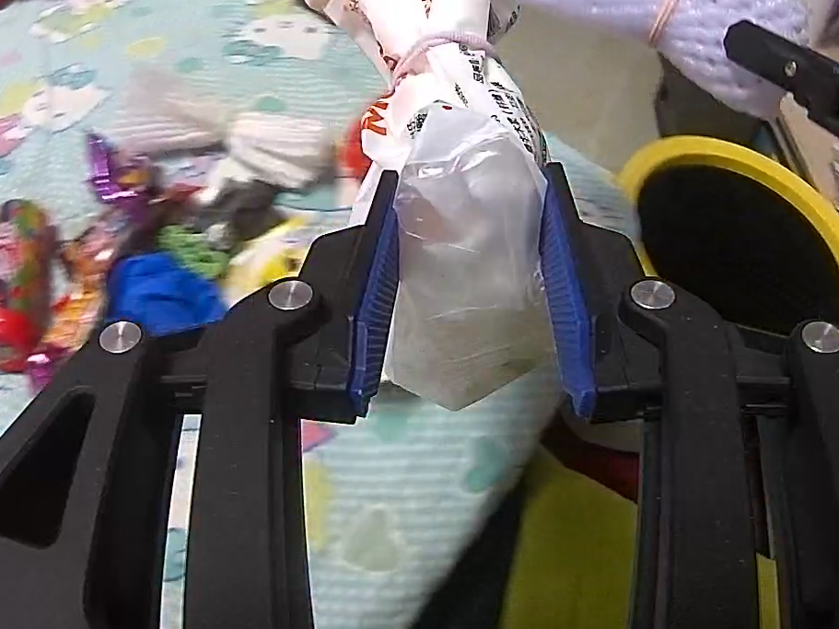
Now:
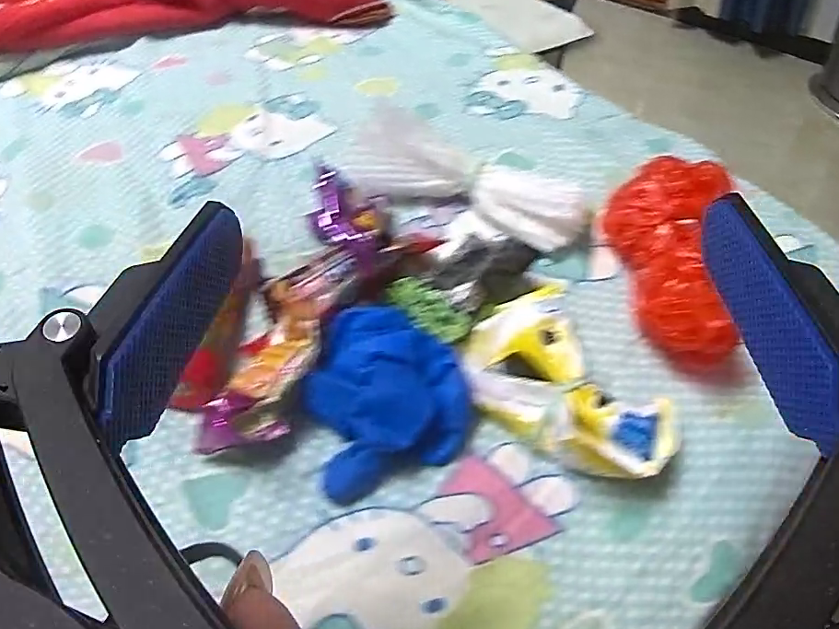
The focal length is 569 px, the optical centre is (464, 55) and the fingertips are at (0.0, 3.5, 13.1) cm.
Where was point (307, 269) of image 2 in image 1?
[92, 229]
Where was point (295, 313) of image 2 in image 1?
[86, 270]
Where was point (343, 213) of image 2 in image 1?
[113, 174]
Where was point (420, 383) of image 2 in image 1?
[190, 316]
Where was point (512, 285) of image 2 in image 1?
[262, 221]
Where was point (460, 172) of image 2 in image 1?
[214, 123]
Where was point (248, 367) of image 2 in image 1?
[57, 323]
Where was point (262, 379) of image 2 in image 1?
[69, 332]
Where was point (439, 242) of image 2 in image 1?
[200, 189]
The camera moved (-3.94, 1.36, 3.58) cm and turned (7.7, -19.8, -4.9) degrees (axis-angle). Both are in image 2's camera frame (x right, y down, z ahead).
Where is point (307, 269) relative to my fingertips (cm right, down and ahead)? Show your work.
Same point in image 1: (92, 229)
Lens distortion: too large to triangulate
Estimated depth ≈ 24.7 cm
Right of the camera ≈ -7.4 cm
Down from the camera ≈ 10.1 cm
From the fingertips = (right, down, depth) - fingertips = (-7.4, 10.1, 24.7) - (0.0, 3.5, 13.1) = (-7.4, 6.6, 11.6) cm
Would the fingertips close on that exact spot? no
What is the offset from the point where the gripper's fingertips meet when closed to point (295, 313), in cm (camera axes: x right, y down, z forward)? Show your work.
Same point in image 1: (86, 270)
Lens distortion: too large to triangulate
Estimated depth ≈ 21.5 cm
Right of the camera ≈ -7.1 cm
Down from the camera ≈ 10.9 cm
From the fingertips = (right, down, depth) - fingertips = (-7.1, 10.9, 21.5) - (0.0, 3.5, 13.1) = (-7.1, 7.4, 8.4) cm
Would the fingertips close on that exact spot? no
